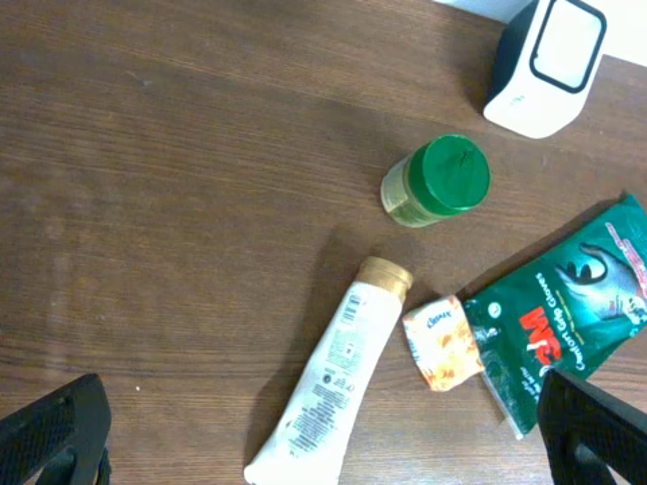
1. Estimate the camera-relative 3D coordinates of the white barcode scanner. Units: meters. Axes: x right, y down, z forward.
(0.224, -0.198, 0.431)
